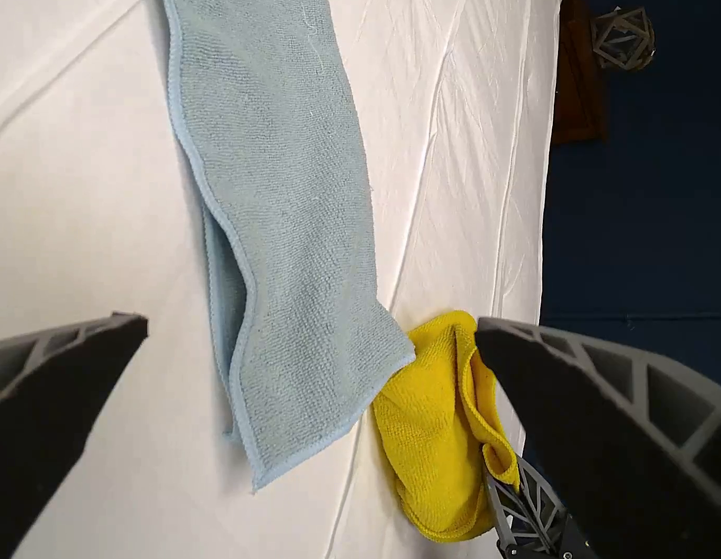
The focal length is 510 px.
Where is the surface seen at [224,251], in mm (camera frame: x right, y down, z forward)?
(-57, -10, 214)

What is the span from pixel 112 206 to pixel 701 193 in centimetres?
175.8

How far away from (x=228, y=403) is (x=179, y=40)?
0.151 meters

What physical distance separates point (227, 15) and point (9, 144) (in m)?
0.126

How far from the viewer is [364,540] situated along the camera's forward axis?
0.308 meters

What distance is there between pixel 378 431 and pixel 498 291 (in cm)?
31.5

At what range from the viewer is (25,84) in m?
0.136

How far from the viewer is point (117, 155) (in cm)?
16.8

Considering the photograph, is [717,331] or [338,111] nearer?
[338,111]

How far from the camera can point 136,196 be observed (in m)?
0.175

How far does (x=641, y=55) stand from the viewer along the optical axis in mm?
1734

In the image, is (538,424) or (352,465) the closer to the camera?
(538,424)

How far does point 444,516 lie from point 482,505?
31 millimetres

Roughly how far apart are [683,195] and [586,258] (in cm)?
35.4

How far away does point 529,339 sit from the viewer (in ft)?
0.317

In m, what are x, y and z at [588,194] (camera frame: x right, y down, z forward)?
(0.774, -0.273, 1.713)

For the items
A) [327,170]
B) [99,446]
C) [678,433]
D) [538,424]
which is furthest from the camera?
[327,170]

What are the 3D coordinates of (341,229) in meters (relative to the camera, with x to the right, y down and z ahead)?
(-0.009, -0.027, 0.285)

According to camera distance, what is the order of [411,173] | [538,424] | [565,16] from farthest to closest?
[565,16]
[411,173]
[538,424]

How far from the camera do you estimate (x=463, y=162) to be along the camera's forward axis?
0.526m

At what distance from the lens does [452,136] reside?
505 mm

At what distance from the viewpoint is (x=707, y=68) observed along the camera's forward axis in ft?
5.455

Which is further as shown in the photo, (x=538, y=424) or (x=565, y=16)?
(x=565, y=16)
